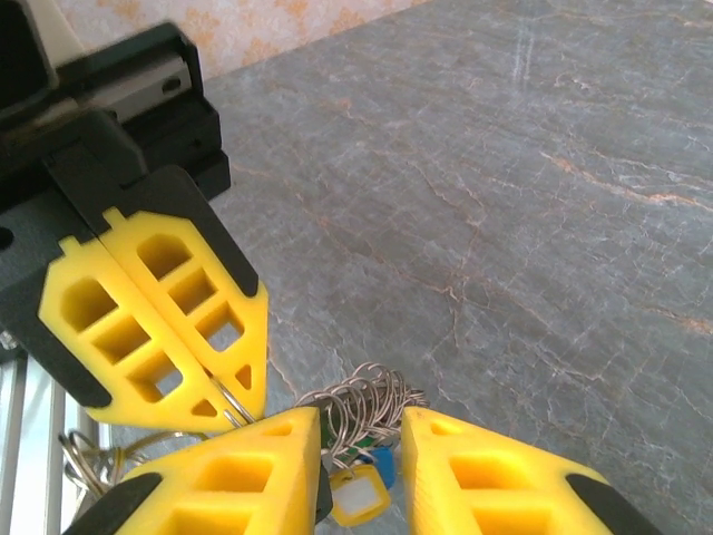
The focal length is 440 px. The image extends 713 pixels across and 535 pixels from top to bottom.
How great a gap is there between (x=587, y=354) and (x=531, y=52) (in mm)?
373

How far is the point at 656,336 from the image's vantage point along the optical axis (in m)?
0.264

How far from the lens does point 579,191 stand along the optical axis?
34.8 cm

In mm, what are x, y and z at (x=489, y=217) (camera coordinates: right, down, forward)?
(102, -36, 345)

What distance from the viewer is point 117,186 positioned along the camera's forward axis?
4.08 inches

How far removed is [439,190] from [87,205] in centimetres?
30.6

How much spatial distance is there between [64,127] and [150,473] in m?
0.083

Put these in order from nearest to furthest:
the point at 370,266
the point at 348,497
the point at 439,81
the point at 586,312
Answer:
1. the point at 348,497
2. the point at 586,312
3. the point at 370,266
4. the point at 439,81

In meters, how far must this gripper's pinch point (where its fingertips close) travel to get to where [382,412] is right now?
0.064

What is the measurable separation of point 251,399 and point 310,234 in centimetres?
25.6

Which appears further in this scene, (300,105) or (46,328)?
(300,105)

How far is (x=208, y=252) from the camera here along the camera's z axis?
4.41 inches

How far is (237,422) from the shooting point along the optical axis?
4.44 inches

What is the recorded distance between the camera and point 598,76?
0.440 meters

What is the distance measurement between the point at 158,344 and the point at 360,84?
0.460 meters

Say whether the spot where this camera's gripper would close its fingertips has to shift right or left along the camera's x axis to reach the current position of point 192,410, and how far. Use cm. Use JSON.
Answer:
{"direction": "left", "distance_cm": 4.3}

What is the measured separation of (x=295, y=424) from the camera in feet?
0.265

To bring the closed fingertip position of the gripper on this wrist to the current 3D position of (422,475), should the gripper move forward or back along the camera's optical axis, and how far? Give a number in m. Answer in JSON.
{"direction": "back", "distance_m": 0.026}

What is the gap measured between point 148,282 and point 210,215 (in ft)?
0.073

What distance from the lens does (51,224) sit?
9.9 cm

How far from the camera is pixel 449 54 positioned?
515mm

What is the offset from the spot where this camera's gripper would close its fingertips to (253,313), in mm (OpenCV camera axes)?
(-29, -22, 24)

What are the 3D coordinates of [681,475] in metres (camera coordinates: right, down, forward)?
(0.162, 0.107, 0.218)

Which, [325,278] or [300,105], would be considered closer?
[325,278]

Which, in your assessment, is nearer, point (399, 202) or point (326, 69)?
point (399, 202)

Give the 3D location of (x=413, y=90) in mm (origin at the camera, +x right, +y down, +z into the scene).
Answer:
(58, -190, 476)

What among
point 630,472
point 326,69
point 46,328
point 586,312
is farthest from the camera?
point 326,69
